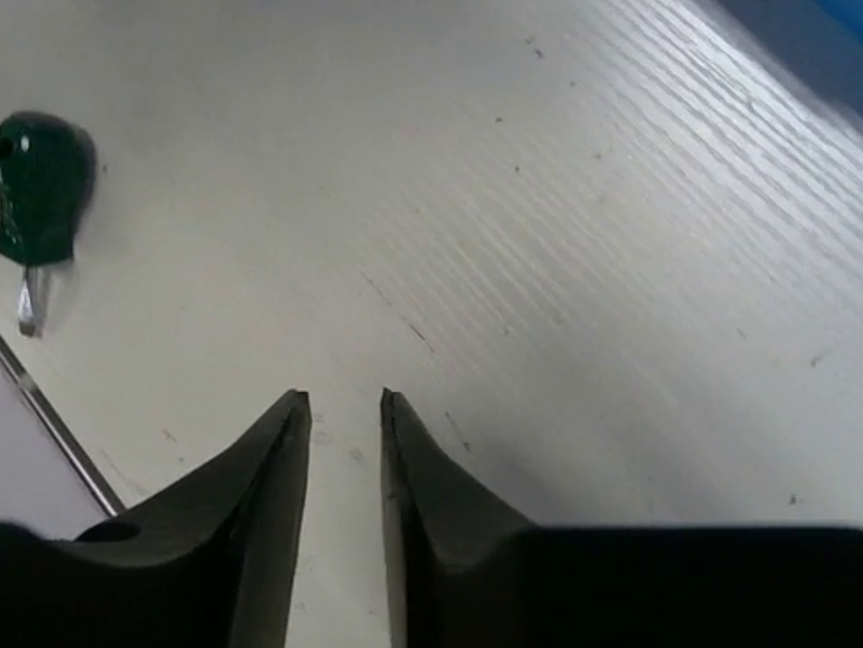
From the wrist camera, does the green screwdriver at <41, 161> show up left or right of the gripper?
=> left
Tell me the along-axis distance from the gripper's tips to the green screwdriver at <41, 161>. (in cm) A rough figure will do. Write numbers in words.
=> fourteen centimetres
